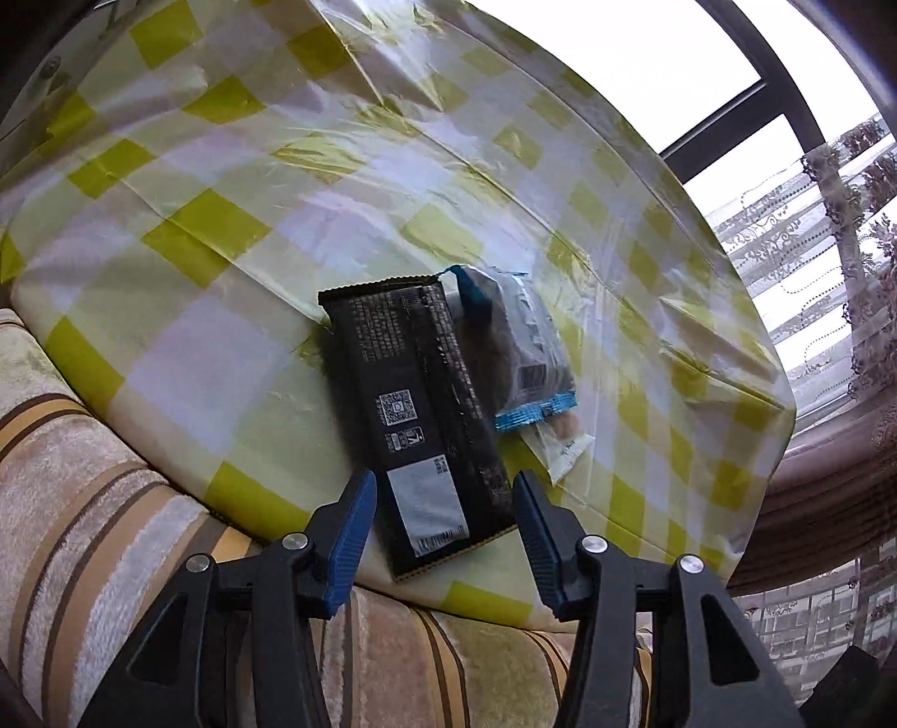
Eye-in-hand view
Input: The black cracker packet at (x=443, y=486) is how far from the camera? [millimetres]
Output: 141
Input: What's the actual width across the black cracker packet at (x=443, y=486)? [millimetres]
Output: 51
